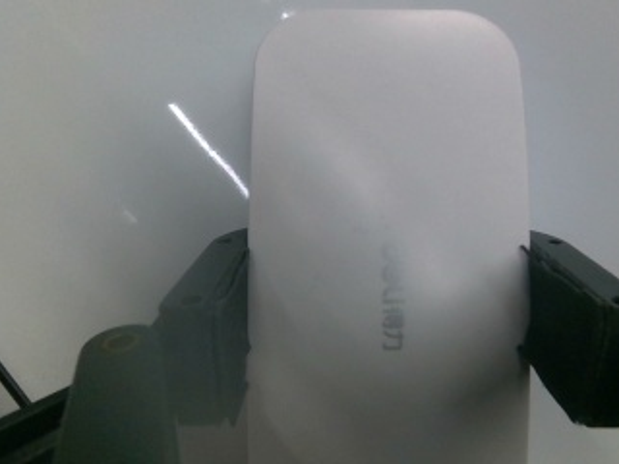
| est. distance pixel (293, 395) to pixel (347, 171) (centimetres) | 4.8 |
| nearest pick (pixel (31, 163), pixel (505, 155)) | pixel (505, 155) |
| estimated 3D distance, pixel (285, 290) to pixel (505, 155) (centimetres) | 5.5 |
